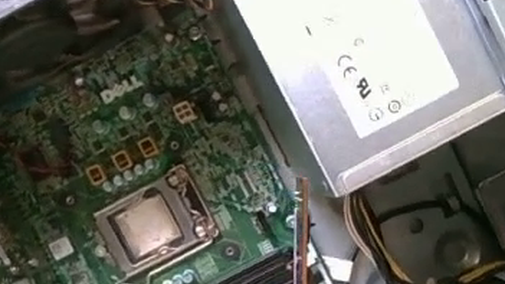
Question: Ignore everything else; how wide is the square chip socket, in m?
Answer: I'd say 0.068 m.

Question: What's the depth to the square chip socket, in m?
Answer: Looks like 0.357 m.

